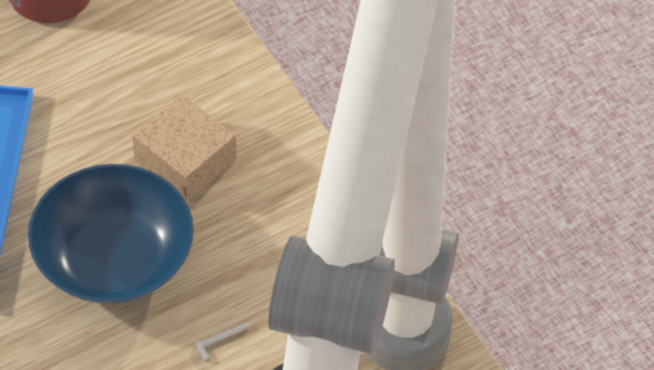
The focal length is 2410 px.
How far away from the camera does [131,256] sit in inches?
82.50

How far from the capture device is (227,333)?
80.80 inches

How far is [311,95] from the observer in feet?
9.75

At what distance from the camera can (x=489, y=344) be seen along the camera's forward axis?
2.77 meters

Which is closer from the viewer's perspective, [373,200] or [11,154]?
[373,200]

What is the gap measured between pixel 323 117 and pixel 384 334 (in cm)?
95.7

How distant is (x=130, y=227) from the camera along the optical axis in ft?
6.93

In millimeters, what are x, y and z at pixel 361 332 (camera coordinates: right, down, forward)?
(21, 90, 1464)

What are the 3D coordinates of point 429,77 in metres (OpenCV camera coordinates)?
(0.070, -0.073, 1.649)

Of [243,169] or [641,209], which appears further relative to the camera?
[641,209]

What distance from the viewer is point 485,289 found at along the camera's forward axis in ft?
9.24

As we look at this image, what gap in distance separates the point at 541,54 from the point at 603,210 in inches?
9.50

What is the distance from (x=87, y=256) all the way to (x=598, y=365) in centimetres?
85.7

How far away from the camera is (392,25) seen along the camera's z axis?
1.47 m

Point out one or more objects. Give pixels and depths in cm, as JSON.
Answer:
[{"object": "hex key", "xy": [217, 338], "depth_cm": 205.0}]

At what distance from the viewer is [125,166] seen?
210.6 centimetres

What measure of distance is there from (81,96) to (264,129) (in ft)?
0.56

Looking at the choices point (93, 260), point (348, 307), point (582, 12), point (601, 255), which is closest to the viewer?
point (348, 307)
